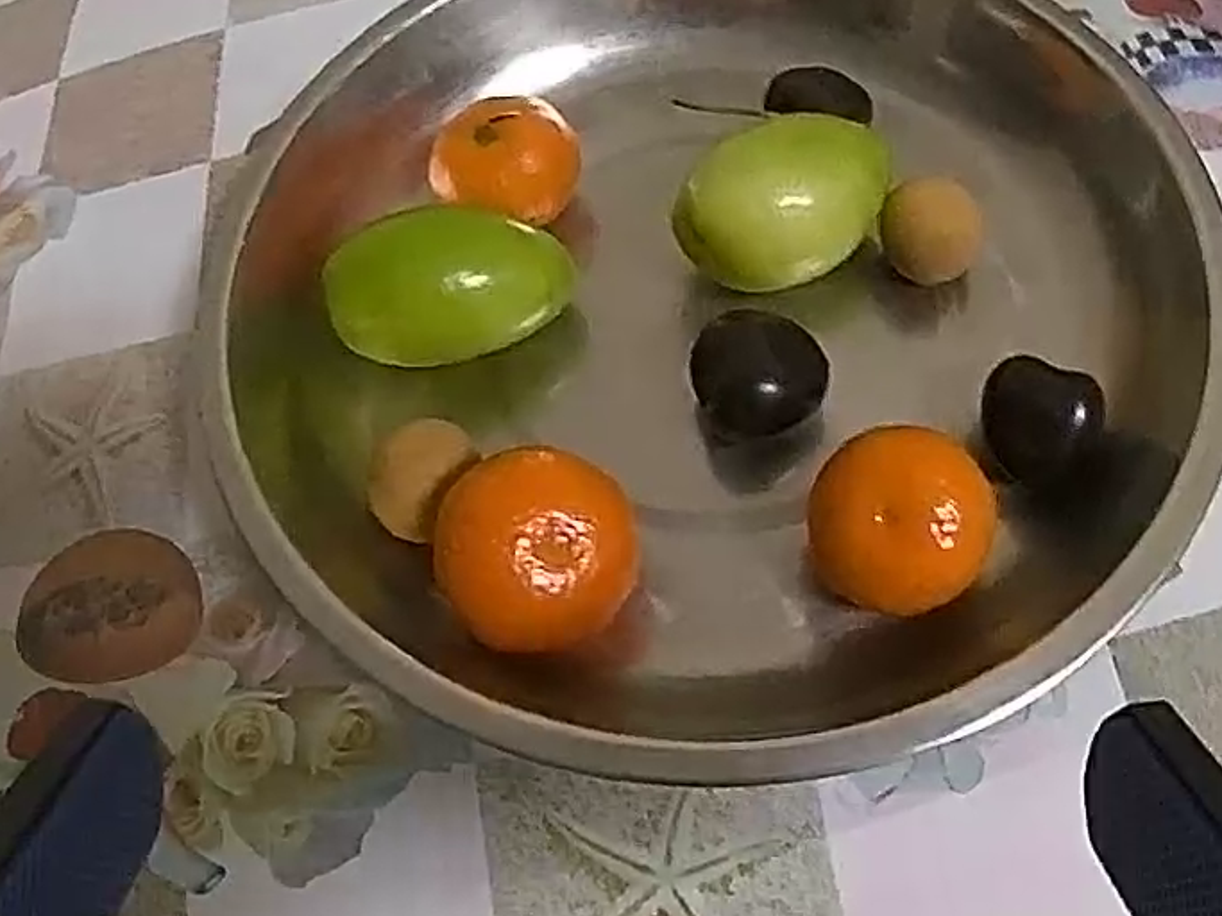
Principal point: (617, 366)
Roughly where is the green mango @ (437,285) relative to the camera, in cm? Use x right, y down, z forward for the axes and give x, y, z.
(-4.0, -2.5, 24.1)
